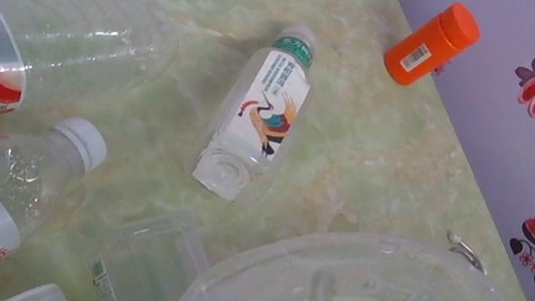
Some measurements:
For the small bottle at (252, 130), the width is 5.3 cm.
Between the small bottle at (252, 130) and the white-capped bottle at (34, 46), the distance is 13.5 cm.
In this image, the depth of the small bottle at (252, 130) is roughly 33.7 cm.
